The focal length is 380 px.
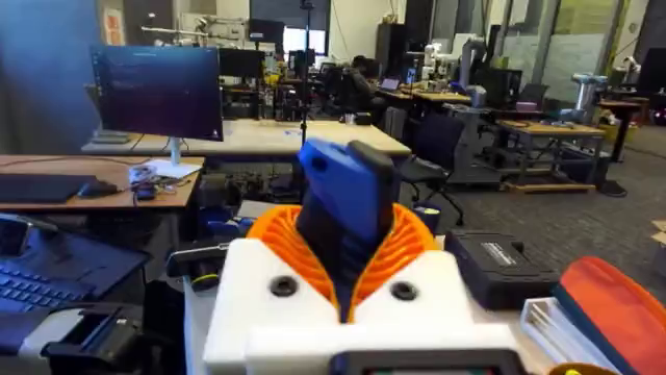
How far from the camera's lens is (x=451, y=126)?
276.0 cm

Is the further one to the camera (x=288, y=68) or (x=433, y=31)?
(x=433, y=31)

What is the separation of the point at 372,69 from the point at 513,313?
193.19 inches

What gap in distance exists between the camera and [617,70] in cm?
536.4

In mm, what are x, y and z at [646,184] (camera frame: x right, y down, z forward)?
(3796, 34, 4660)

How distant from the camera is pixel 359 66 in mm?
5263

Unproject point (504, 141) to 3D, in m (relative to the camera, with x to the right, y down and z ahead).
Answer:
(2.058, -0.507, 4.700)

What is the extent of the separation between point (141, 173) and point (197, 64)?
20.26 inches

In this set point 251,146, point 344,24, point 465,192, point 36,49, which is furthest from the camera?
point 344,24

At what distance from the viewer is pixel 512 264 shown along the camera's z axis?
780 mm

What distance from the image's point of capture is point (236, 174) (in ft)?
10.826

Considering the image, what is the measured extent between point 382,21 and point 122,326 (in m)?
6.214

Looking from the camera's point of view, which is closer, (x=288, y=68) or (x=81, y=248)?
(x=81, y=248)

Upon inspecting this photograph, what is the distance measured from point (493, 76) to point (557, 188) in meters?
1.502

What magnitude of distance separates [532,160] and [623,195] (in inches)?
40.37

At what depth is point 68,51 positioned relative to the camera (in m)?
2.724

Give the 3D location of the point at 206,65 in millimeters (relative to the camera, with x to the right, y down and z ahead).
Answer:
(-536, -479, 1556)

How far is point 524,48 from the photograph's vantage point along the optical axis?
580.5cm

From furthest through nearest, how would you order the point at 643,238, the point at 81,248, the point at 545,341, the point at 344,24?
the point at 344,24
the point at 643,238
the point at 81,248
the point at 545,341

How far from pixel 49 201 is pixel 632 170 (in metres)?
6.428

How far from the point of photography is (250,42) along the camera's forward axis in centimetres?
475.9

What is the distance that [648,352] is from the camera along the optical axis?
49.9cm

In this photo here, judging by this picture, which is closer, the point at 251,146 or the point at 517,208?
the point at 251,146
